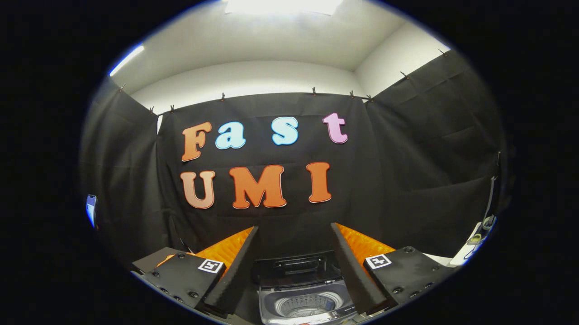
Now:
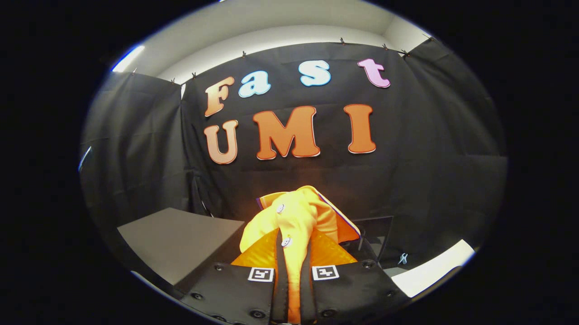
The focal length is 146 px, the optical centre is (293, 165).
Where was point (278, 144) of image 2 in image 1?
[251, 196]
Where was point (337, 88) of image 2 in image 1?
[302, 147]
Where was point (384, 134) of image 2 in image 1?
[339, 184]
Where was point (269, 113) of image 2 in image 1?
[244, 169]
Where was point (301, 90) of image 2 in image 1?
[272, 148]
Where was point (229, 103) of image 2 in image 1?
[206, 151]
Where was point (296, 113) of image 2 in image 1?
[267, 171]
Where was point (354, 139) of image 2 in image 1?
[313, 192]
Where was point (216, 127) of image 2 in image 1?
[193, 174]
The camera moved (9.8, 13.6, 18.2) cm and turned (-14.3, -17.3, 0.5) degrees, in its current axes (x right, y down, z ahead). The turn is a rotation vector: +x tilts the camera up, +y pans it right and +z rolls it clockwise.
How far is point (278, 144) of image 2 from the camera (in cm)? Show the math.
Match in image 1: (251, 196)
Lens distortion: too large to triangulate
Depth ≈ 83.9 cm
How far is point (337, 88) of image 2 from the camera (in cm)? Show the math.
Match in image 1: (302, 147)
Lens distortion: too large to triangulate
Depth ≈ 75.0 cm
